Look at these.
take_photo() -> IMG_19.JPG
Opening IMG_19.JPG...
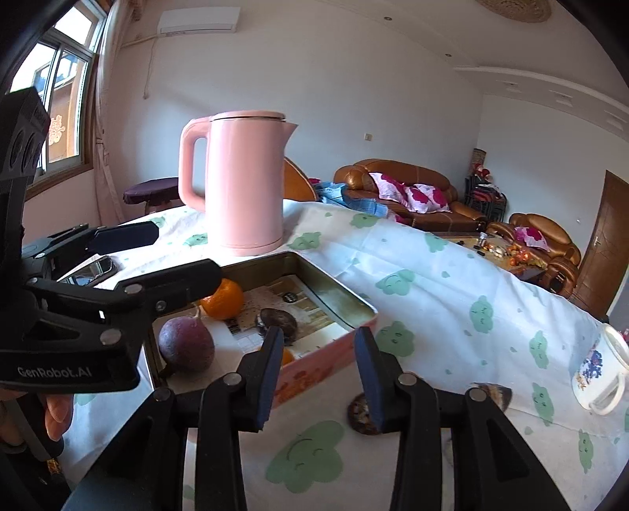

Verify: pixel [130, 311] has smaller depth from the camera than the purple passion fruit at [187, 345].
yes
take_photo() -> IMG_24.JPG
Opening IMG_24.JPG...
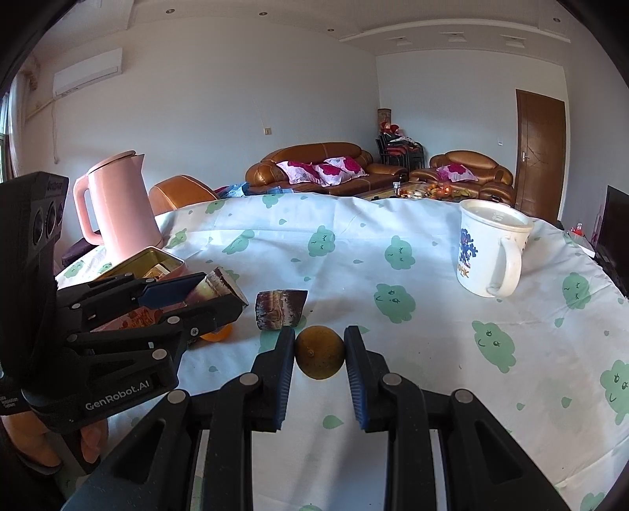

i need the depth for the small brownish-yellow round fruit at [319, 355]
10.7 cm
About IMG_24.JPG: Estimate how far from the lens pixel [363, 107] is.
347.4 cm
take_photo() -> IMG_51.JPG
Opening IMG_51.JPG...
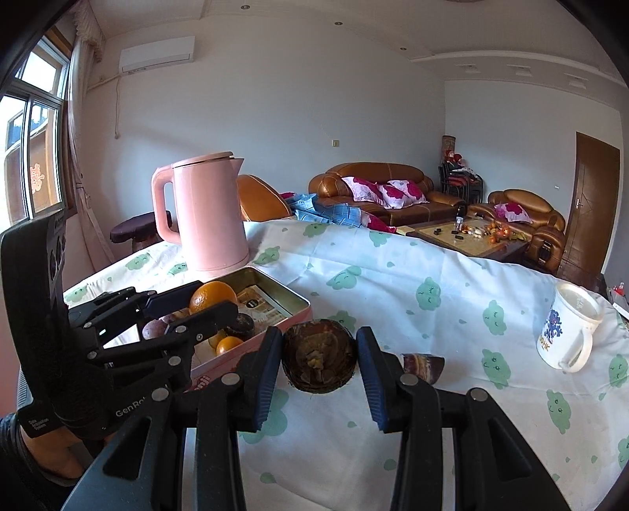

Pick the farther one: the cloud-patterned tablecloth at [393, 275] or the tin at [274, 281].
the cloud-patterned tablecloth
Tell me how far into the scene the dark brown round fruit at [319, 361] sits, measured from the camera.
10.1 cm
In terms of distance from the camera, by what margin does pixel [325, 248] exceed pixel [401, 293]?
9.1 cm
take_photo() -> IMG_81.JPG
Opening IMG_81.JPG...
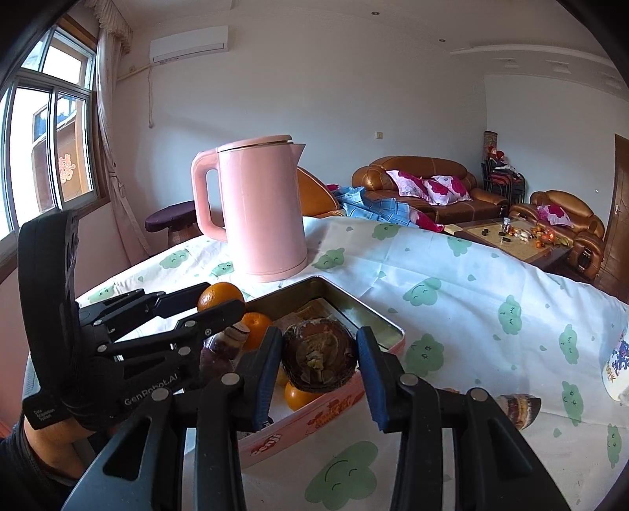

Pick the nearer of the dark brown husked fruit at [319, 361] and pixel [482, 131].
the dark brown husked fruit at [319, 361]
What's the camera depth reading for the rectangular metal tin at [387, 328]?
23.2 cm
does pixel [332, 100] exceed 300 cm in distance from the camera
no
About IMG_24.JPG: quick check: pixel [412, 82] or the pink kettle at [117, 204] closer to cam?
the pink kettle at [117, 204]
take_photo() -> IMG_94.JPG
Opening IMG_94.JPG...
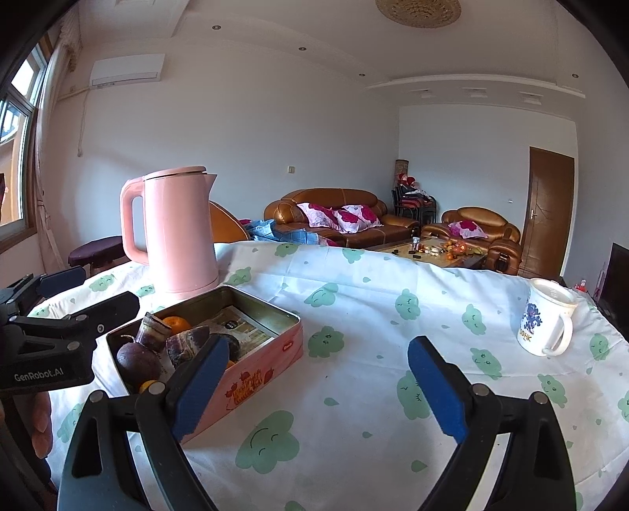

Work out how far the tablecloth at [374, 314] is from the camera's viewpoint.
35.9 cm
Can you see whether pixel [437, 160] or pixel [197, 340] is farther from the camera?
pixel [437, 160]
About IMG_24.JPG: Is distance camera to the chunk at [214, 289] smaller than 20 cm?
yes
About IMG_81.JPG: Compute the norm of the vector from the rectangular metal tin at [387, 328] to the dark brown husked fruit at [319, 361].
14.9 cm
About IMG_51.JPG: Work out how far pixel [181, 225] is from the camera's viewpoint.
41.5 cm
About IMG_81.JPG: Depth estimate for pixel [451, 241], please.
35.7 cm
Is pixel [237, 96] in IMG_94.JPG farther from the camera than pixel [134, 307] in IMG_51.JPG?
yes
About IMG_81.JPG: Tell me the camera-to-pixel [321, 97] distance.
211.4 cm
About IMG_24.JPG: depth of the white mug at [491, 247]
20.5 cm
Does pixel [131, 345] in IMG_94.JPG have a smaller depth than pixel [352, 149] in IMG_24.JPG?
yes
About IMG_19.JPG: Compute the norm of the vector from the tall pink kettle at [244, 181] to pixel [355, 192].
213.5 cm
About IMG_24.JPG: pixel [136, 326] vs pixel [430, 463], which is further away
pixel [136, 326]
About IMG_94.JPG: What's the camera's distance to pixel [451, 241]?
207.5 cm
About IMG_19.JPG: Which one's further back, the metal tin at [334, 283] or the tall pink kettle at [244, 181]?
the tall pink kettle
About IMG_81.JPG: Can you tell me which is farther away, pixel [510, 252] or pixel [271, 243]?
pixel [510, 252]
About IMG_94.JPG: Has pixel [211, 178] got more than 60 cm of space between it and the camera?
no
